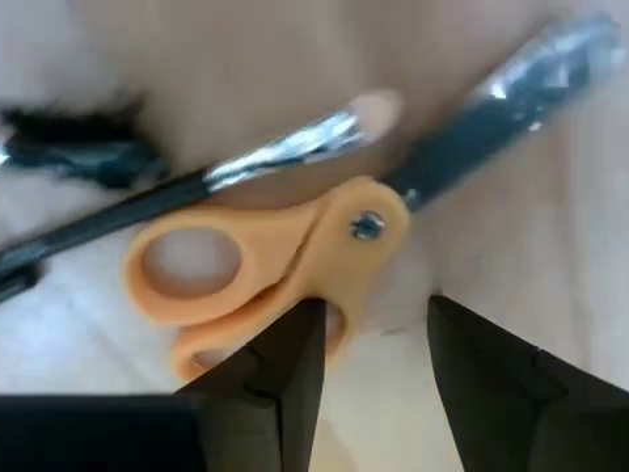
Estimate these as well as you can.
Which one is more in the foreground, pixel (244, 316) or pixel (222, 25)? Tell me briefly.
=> pixel (222, 25)
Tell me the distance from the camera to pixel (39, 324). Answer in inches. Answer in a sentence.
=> It's 4 in away.
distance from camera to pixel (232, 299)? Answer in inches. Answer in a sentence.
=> It's roughly 4 in from the lens.
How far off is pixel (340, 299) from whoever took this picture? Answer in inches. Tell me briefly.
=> Looks like 4 in.
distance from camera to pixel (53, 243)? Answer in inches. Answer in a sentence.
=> That's 4 in.
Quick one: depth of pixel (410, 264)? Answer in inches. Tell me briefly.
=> Roughly 4 in.
